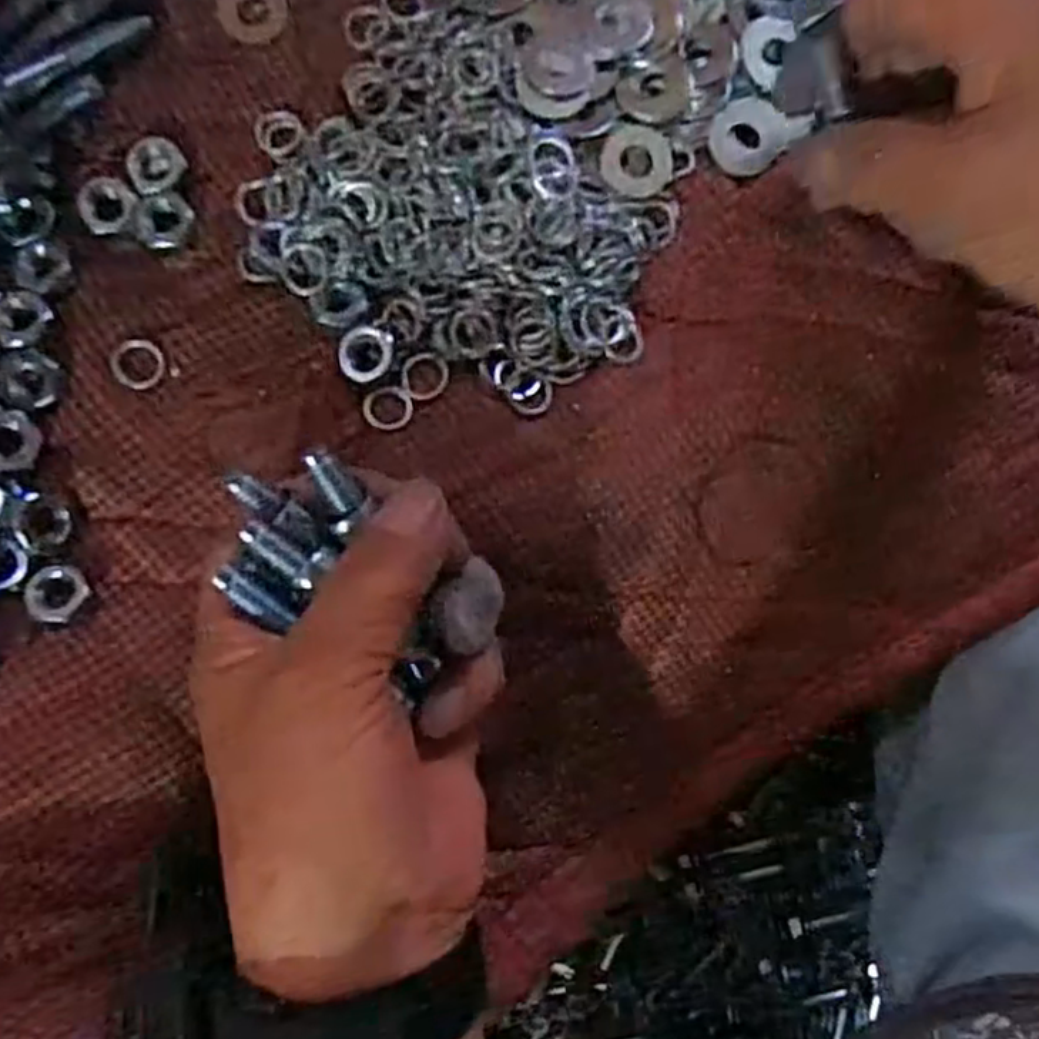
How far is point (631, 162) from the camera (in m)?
0.286
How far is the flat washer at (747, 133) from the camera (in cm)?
28.9
